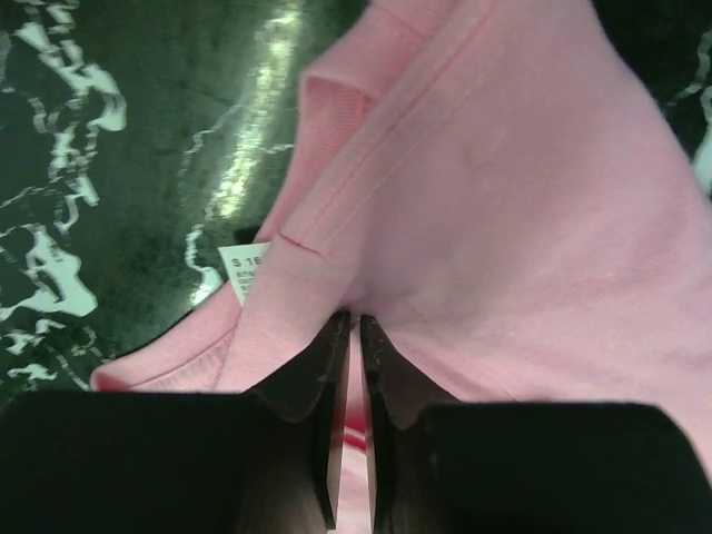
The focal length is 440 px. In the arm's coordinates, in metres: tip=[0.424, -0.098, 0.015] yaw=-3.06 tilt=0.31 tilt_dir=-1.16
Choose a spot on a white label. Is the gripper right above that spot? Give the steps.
White label: at (247, 270)
Spot straight below the gripper: (352, 325)
Gap right in the picture: about -0.034 m
Gap up in the picture: about 0.020 m
Picture right, in the arm's axes = (cos(yaw), sin(yaw)) = (cos(-3.06), sin(-3.06)) = (-0.997, -0.082)
Picture up, in the arm's axes = (-sin(yaw), cos(yaw)) = (0.082, -0.997)
Move = gap right * picture right + gap up * picture up = -0.034 * (-0.997, -0.082) + 0.020 * (0.082, -0.997) = (0.036, -0.017) m
New position = tip + move = (0.424, -0.098) + (0.036, -0.017) = (0.460, -0.115) m
Length of the move = sqrt(0.036^2 + (-0.017)^2) = 0.040 m
Lined up (within 0.02 m)? 0.040 >= 0.02, so no
